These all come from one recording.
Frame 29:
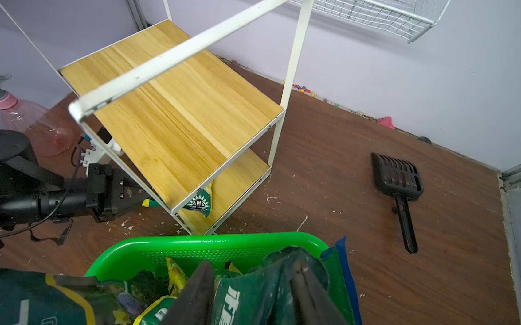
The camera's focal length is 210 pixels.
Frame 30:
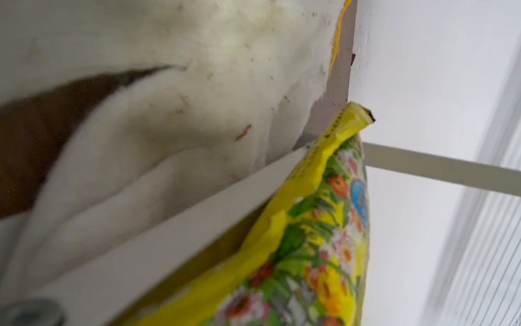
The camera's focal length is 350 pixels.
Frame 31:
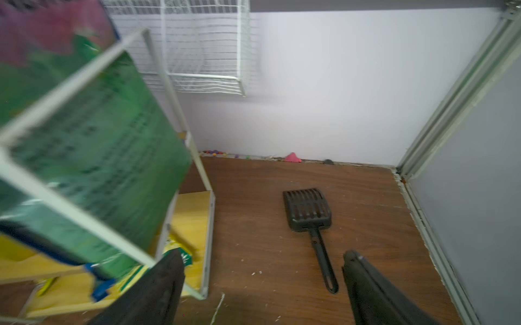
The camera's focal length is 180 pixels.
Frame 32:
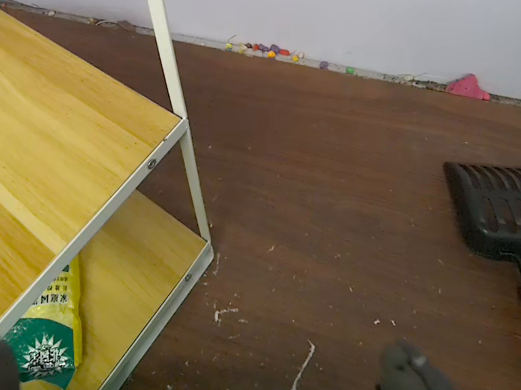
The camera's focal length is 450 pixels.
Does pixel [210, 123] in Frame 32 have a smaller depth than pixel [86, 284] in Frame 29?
No
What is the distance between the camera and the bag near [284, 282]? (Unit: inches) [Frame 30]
Approximately 2.8 in
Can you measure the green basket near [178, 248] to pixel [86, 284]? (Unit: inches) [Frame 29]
Approximately 4.7 in
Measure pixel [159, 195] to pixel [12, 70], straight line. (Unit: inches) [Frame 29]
Approximately 21.9 in
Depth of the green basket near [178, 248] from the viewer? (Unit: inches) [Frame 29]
Approximately 12.5 in
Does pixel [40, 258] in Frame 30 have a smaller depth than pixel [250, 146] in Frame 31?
Yes
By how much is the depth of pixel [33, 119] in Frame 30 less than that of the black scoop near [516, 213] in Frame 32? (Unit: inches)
16.2 in
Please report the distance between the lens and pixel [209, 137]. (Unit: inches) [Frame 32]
Approximately 21.9 in
